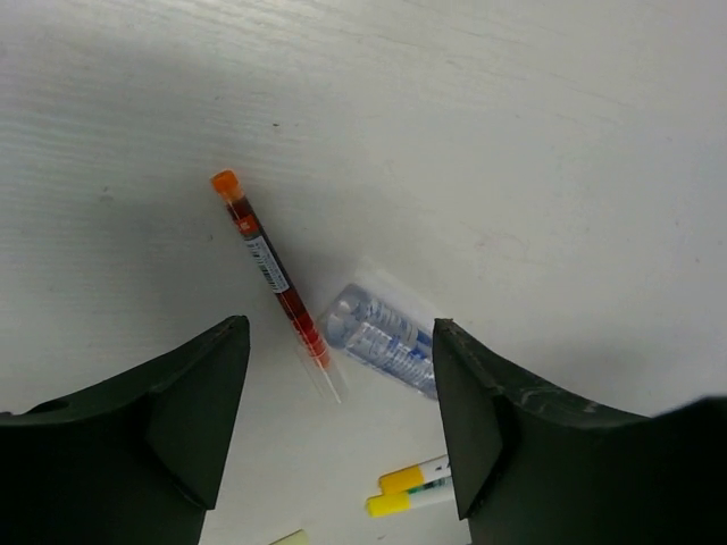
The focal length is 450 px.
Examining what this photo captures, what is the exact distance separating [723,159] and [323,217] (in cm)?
26.9

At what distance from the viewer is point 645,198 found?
0.903 ft

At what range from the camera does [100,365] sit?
19.9 centimetres

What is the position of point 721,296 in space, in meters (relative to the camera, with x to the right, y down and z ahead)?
(0.304, 0.017, 0.365)

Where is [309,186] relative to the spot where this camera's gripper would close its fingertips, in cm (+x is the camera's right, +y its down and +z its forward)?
(-1.4, -5.6, 4.6)

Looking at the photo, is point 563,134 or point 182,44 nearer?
point 182,44

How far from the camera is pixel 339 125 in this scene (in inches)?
7.37

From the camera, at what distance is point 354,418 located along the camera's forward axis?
27.5cm

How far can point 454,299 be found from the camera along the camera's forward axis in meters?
0.258

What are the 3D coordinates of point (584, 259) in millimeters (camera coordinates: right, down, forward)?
(146, -11, 282)

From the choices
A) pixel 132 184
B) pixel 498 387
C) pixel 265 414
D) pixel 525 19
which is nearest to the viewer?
pixel 498 387

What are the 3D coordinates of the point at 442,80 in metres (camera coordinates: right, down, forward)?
(0.038, -0.086, 0.194)

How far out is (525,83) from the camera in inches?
8.20

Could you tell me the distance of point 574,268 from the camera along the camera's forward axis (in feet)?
0.926

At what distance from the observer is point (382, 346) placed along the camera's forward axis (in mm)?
224

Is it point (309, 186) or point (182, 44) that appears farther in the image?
point (309, 186)

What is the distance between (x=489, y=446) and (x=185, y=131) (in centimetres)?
15.0

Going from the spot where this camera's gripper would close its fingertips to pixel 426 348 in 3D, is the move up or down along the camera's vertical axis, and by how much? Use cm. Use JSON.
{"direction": "down", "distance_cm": 2.2}

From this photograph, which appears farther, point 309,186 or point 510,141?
point 510,141

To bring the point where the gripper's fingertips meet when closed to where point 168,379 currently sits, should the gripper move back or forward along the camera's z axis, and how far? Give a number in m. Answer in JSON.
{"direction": "back", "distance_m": 0.060}

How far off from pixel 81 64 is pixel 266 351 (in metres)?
0.143

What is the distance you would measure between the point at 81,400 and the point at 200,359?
0.028m

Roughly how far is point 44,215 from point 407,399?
0.216 meters

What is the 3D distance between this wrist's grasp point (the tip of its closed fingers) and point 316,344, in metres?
0.085

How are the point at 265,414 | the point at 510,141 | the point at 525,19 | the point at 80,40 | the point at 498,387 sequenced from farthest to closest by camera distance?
the point at 265,414 > the point at 510,141 > the point at 525,19 > the point at 80,40 > the point at 498,387

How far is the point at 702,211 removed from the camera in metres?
0.302

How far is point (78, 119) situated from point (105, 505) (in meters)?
0.137
